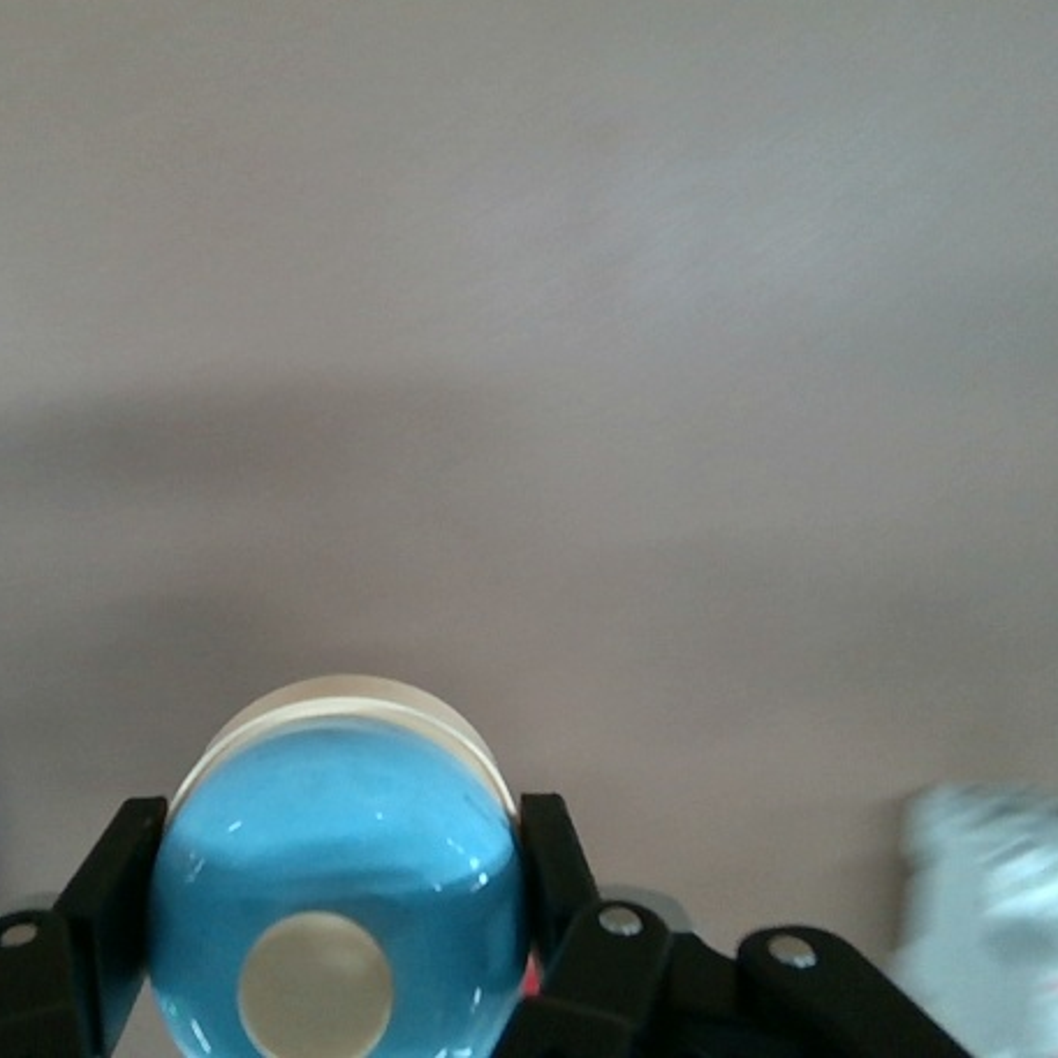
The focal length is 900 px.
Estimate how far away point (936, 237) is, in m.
0.260
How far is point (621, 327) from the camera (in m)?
0.267
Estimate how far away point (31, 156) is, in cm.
26.2
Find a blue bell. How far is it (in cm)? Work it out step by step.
Pixel: (341, 885)
Endpoints: (156, 867), (522, 867)
Span in the image = 522 − 156 = 366 px
Actual span ≈ 5.3 cm
Distance = focal length × actual span / span in the image = 900 × 5.3 / 366 = 13.0 cm
